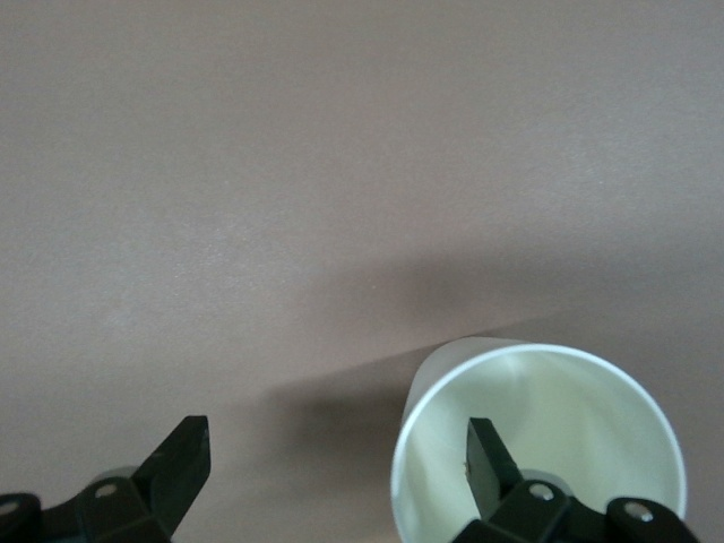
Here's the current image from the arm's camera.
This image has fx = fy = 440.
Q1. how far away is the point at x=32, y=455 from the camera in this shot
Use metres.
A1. 0.198

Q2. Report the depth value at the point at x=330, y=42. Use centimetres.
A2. 19.7

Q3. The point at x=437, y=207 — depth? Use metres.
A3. 0.197

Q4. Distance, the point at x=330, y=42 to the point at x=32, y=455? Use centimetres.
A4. 23.2

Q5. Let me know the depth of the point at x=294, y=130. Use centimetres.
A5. 19.7

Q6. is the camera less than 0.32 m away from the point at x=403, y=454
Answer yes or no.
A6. yes

